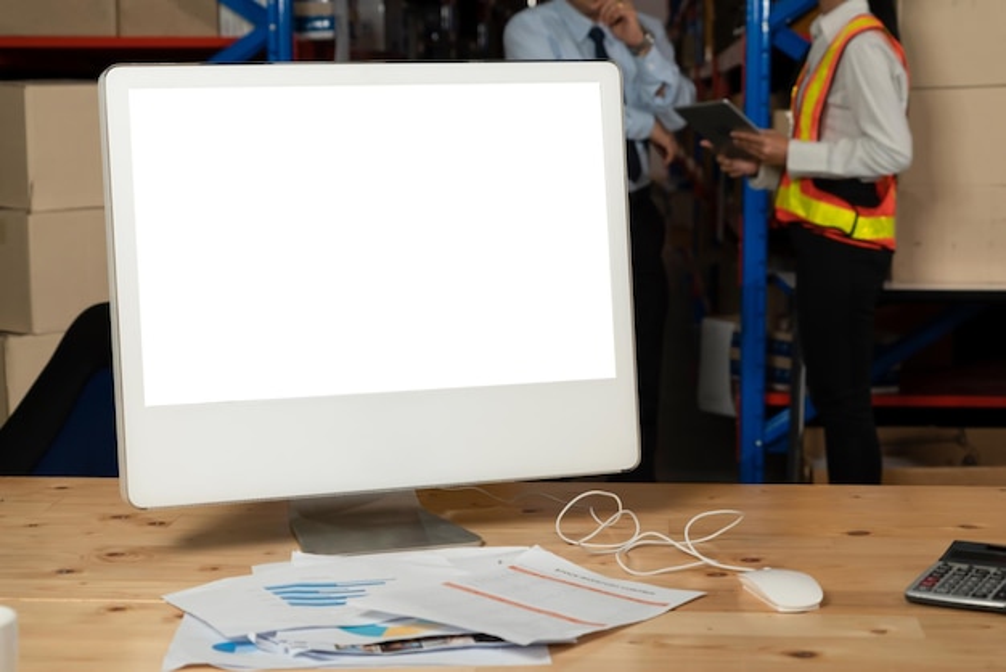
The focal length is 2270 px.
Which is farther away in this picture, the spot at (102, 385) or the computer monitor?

the spot at (102, 385)

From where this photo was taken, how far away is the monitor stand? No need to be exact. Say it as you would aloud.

eight feet

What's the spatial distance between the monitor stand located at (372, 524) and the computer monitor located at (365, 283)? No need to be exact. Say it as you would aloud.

one foot

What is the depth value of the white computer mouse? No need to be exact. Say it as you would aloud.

seven feet

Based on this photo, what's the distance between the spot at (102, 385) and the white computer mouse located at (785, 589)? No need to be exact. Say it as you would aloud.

four feet

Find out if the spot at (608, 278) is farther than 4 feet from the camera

yes

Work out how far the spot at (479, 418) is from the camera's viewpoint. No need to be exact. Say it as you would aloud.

eight feet

